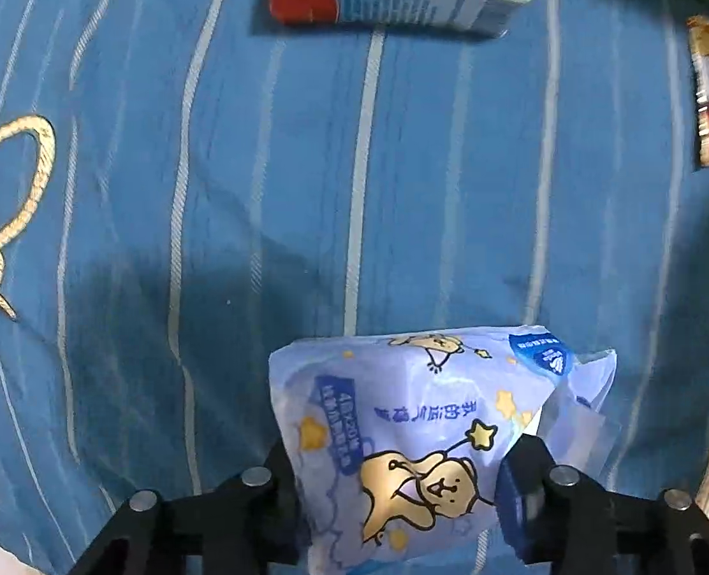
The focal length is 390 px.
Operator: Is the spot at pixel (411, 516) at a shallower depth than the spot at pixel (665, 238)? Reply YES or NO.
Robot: YES
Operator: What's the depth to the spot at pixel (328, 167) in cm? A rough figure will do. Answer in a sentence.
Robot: The camera is separated from the spot at pixel (328, 167) by 13 cm.
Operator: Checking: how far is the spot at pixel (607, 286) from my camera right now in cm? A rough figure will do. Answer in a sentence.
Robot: By my estimate, the spot at pixel (607, 286) is 13 cm from the camera.
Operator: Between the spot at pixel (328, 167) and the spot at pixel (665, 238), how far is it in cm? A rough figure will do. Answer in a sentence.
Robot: The actual distance between the spot at pixel (665, 238) and the spot at pixel (328, 167) is close to 14 cm.
